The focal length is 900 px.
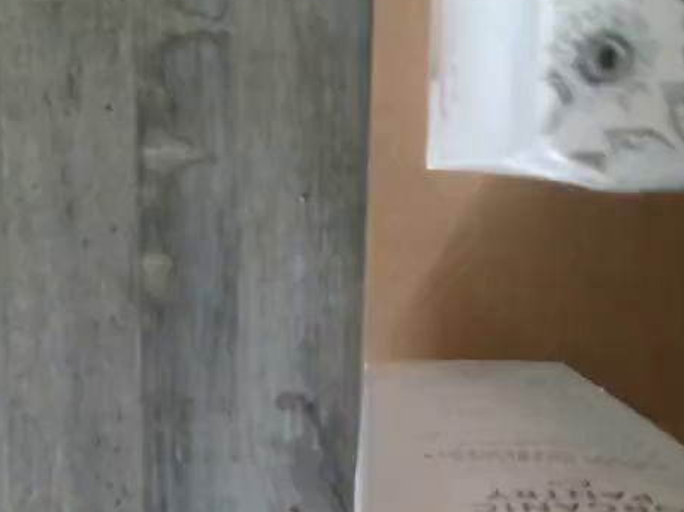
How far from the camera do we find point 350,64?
36.8 centimetres

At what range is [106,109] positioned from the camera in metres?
0.37

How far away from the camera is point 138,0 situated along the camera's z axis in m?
0.36

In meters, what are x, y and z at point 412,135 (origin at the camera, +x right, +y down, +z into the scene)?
(0.024, -0.040, 0.300)

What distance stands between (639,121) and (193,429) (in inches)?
11.70

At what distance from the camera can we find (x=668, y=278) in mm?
301

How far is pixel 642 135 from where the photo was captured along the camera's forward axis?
0.12 metres

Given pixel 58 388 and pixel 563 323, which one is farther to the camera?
pixel 58 388

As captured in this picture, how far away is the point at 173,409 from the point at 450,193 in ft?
0.52

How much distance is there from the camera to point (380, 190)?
0.30 metres

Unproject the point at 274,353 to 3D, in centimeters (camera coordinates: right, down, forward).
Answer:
(-2.9, 4.1, 37.8)

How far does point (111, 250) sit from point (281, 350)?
0.268 ft

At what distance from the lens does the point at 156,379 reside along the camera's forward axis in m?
0.38

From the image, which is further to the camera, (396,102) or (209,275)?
(209,275)

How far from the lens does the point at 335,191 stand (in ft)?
1.22

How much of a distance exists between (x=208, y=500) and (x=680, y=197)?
22.6 cm

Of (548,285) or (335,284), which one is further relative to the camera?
(335,284)

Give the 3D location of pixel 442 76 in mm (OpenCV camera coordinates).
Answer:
(27, -47, 239)

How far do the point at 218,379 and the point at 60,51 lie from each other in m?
0.15

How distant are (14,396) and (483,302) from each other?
203mm

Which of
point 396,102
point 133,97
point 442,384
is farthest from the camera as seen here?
point 133,97

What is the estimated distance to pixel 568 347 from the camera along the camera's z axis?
305 millimetres

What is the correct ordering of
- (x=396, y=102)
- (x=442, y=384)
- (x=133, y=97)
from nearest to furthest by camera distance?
1. (x=442, y=384)
2. (x=396, y=102)
3. (x=133, y=97)
